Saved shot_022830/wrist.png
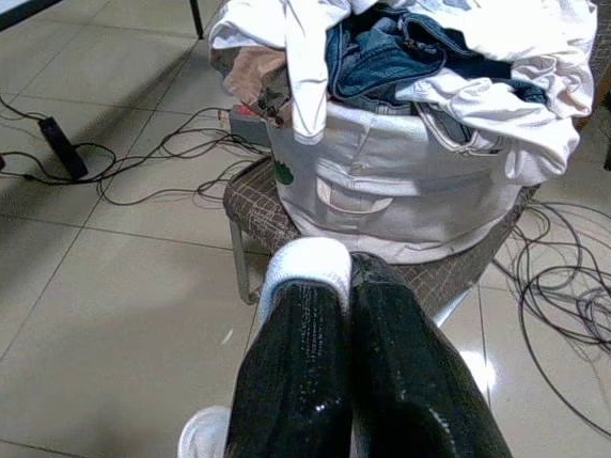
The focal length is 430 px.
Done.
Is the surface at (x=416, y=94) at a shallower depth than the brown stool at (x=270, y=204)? yes
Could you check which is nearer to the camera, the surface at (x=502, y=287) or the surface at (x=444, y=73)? The surface at (x=444, y=73) is nearer the lens.
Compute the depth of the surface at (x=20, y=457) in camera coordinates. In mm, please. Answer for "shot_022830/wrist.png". Estimated at 847 mm.
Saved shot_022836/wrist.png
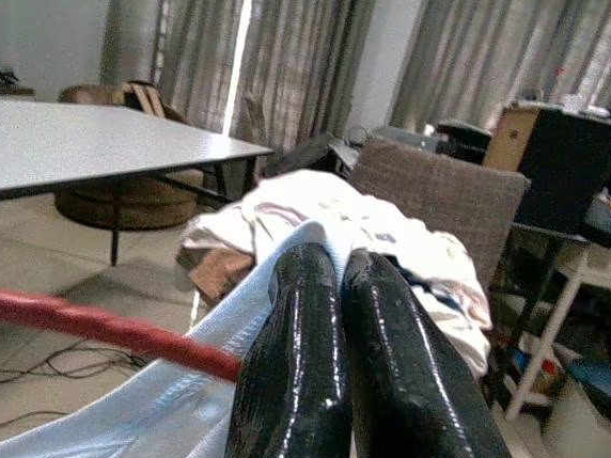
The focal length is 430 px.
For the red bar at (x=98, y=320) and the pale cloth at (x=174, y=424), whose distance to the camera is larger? I think the pale cloth.
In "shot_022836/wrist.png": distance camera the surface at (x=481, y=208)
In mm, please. Roughly 847 mm from the viewpoint.
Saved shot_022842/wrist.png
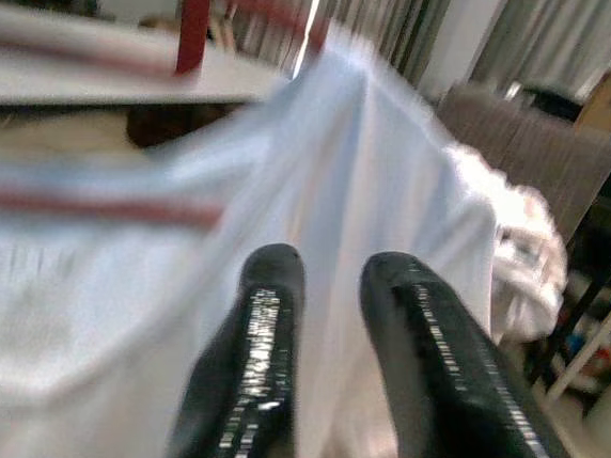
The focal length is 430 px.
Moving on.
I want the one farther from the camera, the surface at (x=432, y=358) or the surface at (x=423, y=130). Probably the surface at (x=423, y=130).
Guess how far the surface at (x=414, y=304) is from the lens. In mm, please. Roughly 73 mm from the viewpoint.
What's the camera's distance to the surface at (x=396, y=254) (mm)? Approximately 98 mm.
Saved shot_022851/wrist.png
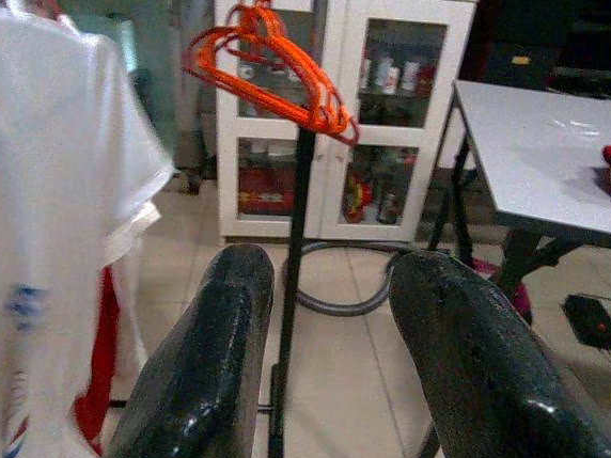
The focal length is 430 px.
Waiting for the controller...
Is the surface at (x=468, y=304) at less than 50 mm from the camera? no
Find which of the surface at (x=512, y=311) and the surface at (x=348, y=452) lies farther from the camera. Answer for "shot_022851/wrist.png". It's the surface at (x=348, y=452).
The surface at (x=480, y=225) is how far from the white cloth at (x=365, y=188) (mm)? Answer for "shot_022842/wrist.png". The distance is about 60 mm.
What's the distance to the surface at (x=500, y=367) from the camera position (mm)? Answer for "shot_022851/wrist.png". Roughly 61 mm from the viewpoint.
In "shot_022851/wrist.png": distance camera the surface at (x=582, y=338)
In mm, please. The depth is 1204 mm.
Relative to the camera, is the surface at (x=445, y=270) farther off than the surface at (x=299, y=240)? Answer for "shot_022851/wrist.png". no
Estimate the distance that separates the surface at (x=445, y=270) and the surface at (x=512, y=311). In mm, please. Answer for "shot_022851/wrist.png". Best guess: 15 mm.
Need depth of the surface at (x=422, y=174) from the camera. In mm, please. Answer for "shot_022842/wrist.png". 187 mm, roughly.
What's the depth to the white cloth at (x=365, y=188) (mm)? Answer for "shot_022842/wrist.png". The depth is 179 mm.
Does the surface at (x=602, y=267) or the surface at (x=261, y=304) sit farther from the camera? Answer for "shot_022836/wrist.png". Farther: the surface at (x=602, y=267)
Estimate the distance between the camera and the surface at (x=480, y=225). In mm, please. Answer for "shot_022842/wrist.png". Its depth is about 198 mm.
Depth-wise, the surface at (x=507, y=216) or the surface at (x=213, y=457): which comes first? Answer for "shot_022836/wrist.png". The surface at (x=213, y=457) is nearer the lens.
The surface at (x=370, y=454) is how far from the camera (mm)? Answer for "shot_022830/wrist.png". About 68 mm from the camera.
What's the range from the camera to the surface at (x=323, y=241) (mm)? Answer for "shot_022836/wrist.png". I'd say 95 mm.
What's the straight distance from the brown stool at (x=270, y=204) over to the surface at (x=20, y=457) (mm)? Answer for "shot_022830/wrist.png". roughly 724 mm
